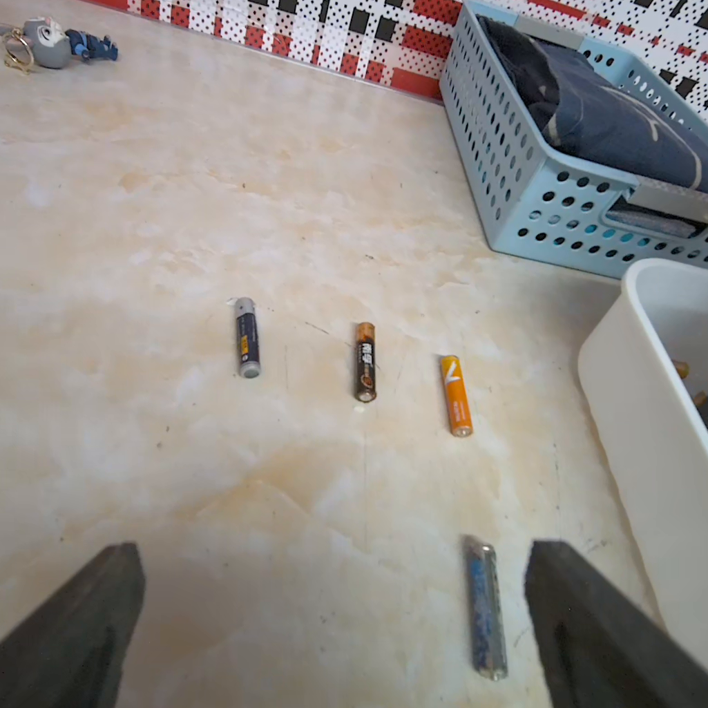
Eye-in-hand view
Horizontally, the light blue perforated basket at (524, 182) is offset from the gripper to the right.
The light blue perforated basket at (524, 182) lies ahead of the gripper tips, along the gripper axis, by 0.249 m.
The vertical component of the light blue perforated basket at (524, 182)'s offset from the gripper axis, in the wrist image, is 0.015 m up.
